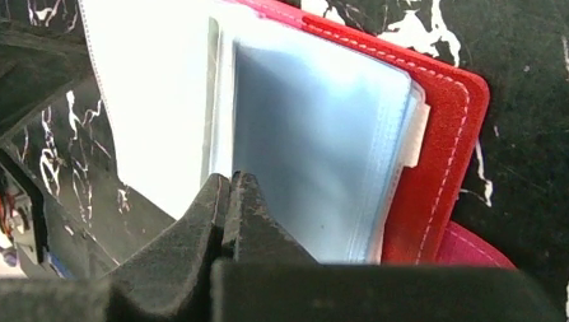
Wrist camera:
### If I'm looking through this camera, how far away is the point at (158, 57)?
around 19.2cm

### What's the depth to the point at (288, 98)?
around 17.3cm

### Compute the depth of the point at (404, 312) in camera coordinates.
around 3.3cm

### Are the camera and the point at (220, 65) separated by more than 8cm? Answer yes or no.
yes

